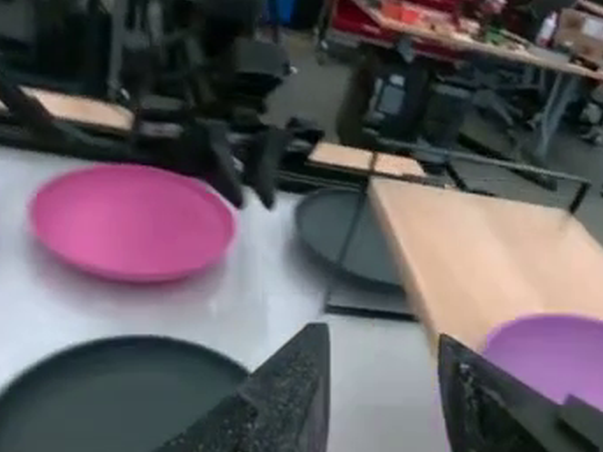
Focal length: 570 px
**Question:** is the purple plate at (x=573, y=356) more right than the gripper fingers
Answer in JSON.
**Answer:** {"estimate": true}

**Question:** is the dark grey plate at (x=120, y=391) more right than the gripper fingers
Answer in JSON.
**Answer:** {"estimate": false}

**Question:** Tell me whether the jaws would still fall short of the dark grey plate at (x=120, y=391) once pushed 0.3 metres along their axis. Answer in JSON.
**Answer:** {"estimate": false}

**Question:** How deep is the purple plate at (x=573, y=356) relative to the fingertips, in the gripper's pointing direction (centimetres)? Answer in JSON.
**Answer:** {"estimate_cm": 17.6}

